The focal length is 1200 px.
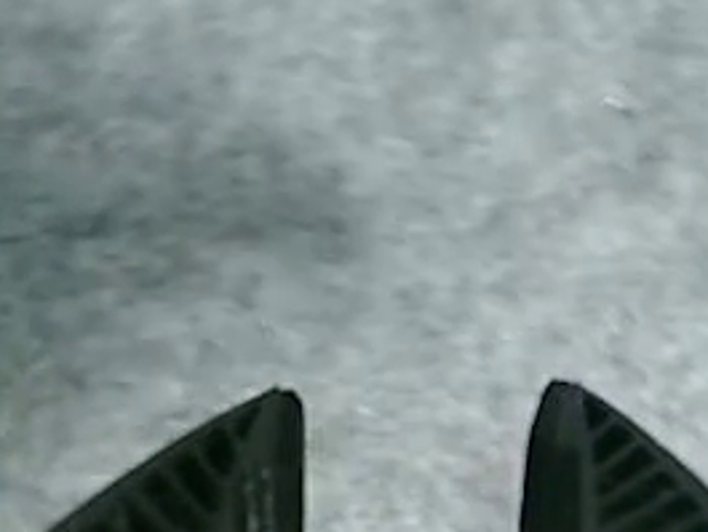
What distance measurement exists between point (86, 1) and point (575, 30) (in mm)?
64

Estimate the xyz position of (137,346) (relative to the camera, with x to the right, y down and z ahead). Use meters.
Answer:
(-0.030, 0.011, 0.169)

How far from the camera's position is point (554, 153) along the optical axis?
159 millimetres

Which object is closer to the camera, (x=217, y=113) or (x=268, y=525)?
(x=268, y=525)

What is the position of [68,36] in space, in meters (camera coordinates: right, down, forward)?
(-0.037, -0.030, 0.160)

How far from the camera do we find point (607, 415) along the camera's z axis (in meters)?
0.120

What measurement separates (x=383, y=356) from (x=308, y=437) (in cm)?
1.6

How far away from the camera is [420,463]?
0.170m

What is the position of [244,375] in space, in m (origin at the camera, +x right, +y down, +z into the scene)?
(-0.015, 0.015, 0.169)

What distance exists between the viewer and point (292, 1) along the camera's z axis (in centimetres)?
15.7

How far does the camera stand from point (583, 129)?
15.8 centimetres

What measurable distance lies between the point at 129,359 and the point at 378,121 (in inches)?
1.87

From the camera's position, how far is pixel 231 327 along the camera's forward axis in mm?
167

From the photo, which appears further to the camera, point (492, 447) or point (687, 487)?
point (492, 447)

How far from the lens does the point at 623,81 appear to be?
0.512 ft

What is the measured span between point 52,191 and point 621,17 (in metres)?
0.079

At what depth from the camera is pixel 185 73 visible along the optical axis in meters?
0.160

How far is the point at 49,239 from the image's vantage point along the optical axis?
6.57 inches

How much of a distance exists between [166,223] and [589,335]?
0.059m

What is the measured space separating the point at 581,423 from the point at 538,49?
0.189ft
